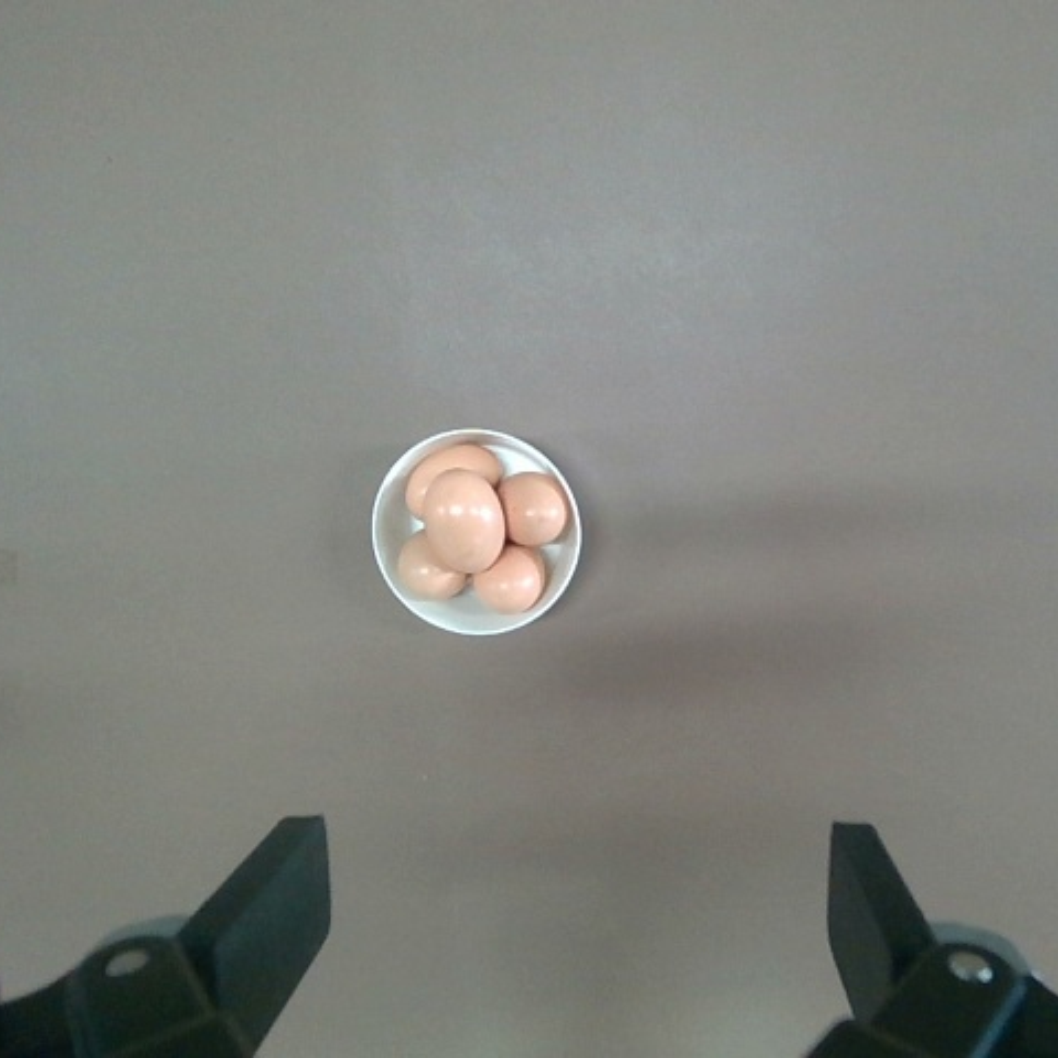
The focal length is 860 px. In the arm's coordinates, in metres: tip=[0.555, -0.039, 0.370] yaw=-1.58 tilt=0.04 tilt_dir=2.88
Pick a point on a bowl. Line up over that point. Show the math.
Bowl: pixel (459, 616)
Spot straight below the gripper: (627, 537)
Error right in the image ~ -0.098 m
Error up in the image ~ -0.039 m
Image right, in the arm's axes = (cos(yaw), sin(yaw)) = (cos(-1.58), sin(-1.58)) = (-0.009, -1.000)
Image up, in the arm's axes = (-sin(yaw), cos(yaw)) = (1.000, -0.009)
Move = error right * image right + error up * image up = -0.098 * (-0.009, -1.000) + (-0.039) * (1.000, -0.009) = (-0.038, 0.098) m
New position = tip + move = (0.555, -0.039) + (-0.038, 0.098) = (0.517, 0.059) m
Length of the move = sqrt((-0.038)**2 + 0.098**2) = 0.105 m
Lined up already (within 0.02 m)? 0.105 >= 0.02, so no
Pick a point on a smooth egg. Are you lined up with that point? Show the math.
Smooth egg: pixel (466, 527)
Spot straight below the gripper: (627, 537)
Error right in the image ~ -0.086 m
Error up in the image ~ 0.017 m
Image right, in the arm's axes = (cos(yaw), sin(yaw)) = (cos(-1.58), sin(-1.58)) = (-0.009, -1.000)
Image up, in the arm's axes = (-sin(yaw), cos(yaw)) = (1.000, -0.009)
Move = error right * image right + error up * image up = -0.086 * (-0.009, -1.000) + 0.017 * (1.000, -0.009) = (0.018, 0.086) m
New position = tip + move = (0.555, -0.039) + (0.018, 0.086) = (0.573, 0.047) m
Length of the move = sqrt(0.018**2 + 0.086**2) = 0.088 m
Lined up (within 0.02 m)? 0.088 >= 0.02, so no
